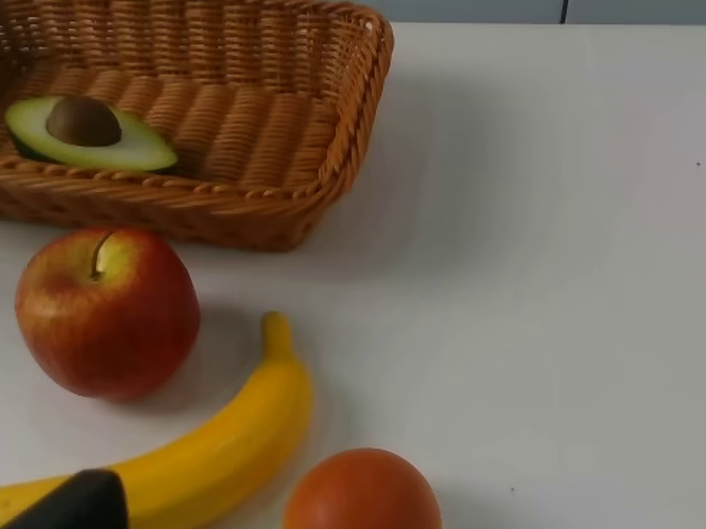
fingertip distance (the avocado): 42 centimetres
tool tip to the banana: 27 centimetres
